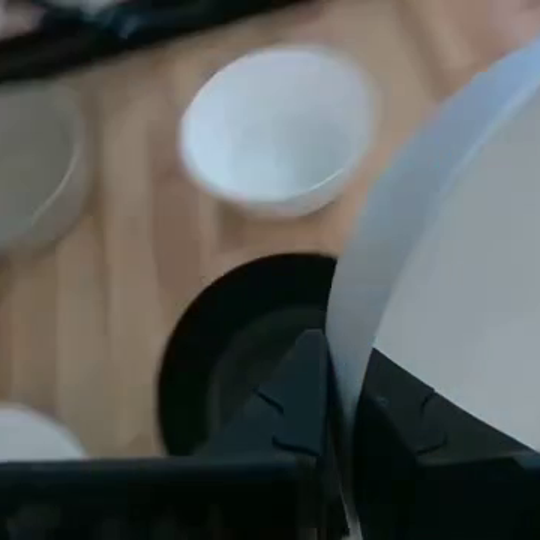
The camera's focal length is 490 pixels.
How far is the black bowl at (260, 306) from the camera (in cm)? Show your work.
Real size: about 12.8 cm
Opposite edges: (158, 410), (320, 255)
Apparent size = sqrt((320 - 158)^2 + (410 - 255)^2) = 224 px
Distance from the camera = focal length * real size / apparent size = 490 * 12.8 / 224 = 28.0 cm
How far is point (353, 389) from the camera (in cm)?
8.4
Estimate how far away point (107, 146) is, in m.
0.50
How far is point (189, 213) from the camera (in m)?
0.45
